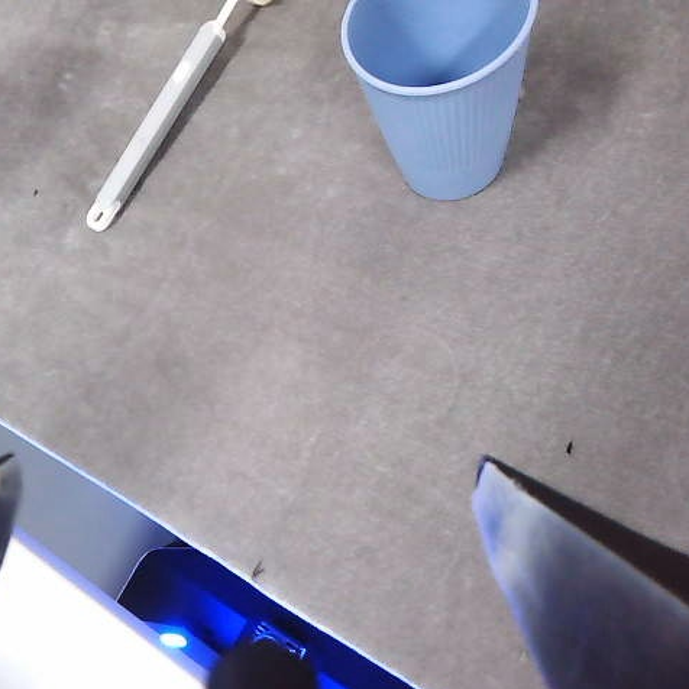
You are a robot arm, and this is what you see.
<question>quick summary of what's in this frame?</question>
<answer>A gray tabletop with a light blue cup and a white-handled utensil, seen past gripper fingers, with a blue-lit recess near the bottom edge.</answer>
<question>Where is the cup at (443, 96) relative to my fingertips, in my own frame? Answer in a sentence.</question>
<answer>The gripper-frame move from the fingertips to the cup at (443, 96) is 8.0 cm to the right, 7.1 cm up and 17.6 cm forward.</answer>
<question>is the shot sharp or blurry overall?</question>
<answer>Mostly sharp, slightly grainy</answer>
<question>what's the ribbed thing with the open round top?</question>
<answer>It's a light blue cup.</answer>
